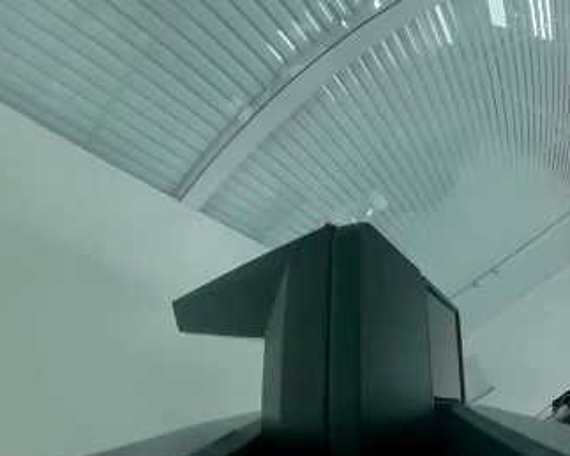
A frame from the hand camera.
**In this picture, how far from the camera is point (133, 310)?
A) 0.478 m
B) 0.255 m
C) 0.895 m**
B)

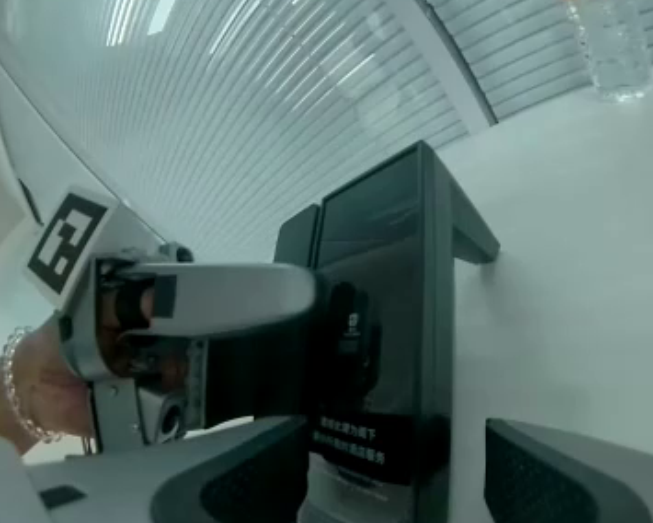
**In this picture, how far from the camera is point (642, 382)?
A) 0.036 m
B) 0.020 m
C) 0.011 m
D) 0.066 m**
D)

